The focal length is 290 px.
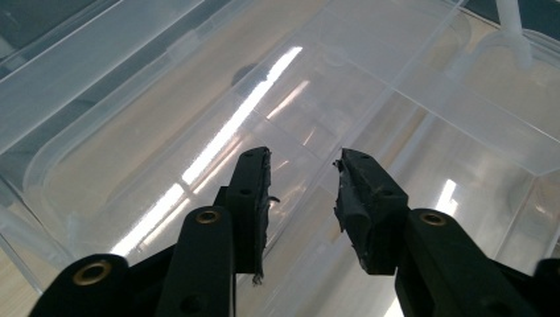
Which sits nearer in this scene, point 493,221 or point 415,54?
point 493,221

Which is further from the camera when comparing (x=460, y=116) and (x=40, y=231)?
(x=460, y=116)

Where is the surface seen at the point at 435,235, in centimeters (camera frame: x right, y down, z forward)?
(3.6, 1.8, 6.6)

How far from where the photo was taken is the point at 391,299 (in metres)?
0.23

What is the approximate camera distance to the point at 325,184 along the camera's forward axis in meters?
0.27

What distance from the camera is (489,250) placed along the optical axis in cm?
25.0

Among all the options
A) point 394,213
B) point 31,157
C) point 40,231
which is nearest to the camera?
point 394,213

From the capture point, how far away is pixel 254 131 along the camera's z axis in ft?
0.97

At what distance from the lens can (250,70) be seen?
326 mm

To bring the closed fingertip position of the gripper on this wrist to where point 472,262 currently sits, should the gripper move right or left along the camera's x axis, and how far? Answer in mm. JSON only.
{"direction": "right", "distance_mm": 30}

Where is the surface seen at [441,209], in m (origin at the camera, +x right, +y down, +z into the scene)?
(0.150, 0.047, 0.264)

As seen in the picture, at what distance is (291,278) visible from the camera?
238 millimetres

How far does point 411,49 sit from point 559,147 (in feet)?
0.60

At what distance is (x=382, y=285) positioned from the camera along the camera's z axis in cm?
23.7

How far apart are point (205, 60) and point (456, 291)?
33.6 cm

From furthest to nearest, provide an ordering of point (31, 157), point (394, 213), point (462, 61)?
point (462, 61)
point (31, 157)
point (394, 213)

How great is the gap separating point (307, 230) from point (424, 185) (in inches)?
4.81

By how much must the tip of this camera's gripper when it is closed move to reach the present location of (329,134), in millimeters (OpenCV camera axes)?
(41, -33, 182)

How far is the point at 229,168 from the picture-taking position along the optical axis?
0.910 feet

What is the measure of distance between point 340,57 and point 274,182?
0.17 meters

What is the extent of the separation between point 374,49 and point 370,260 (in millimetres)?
319

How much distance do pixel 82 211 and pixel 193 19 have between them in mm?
254

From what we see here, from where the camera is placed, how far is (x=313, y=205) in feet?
0.87

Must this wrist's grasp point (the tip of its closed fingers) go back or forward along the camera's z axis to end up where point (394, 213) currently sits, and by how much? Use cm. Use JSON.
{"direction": "back", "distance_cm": 3.6}

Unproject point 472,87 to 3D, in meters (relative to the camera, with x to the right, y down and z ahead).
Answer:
(0.218, -0.080, 0.322)

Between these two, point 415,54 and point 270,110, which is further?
point 415,54

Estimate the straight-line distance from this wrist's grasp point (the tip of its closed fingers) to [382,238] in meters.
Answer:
0.04
